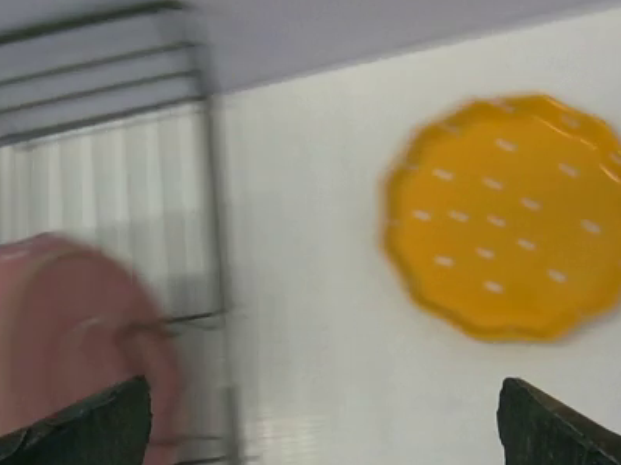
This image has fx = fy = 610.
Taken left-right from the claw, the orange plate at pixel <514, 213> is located 136 mm to the right.
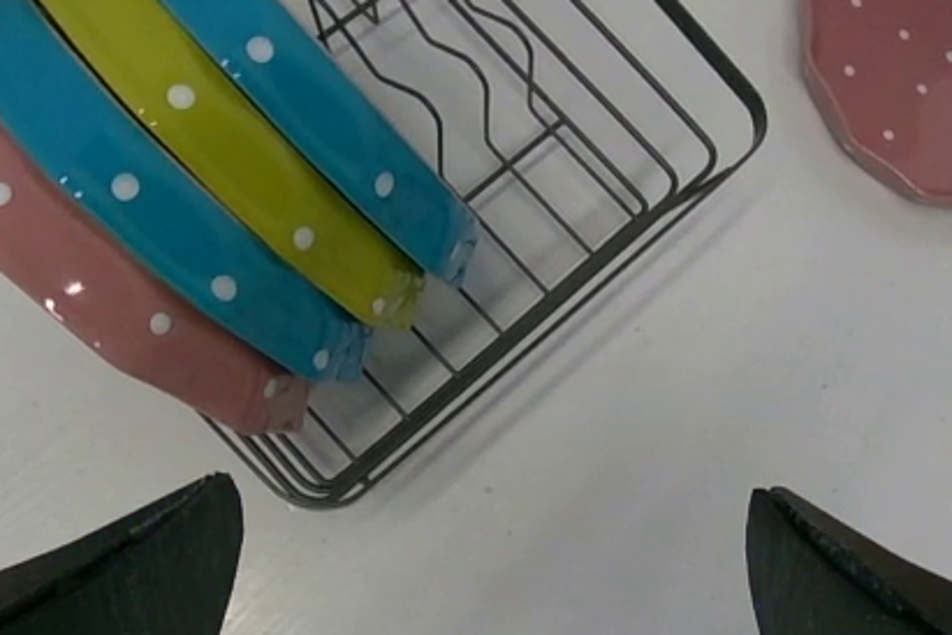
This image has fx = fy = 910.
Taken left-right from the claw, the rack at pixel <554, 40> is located 16 mm to the right.
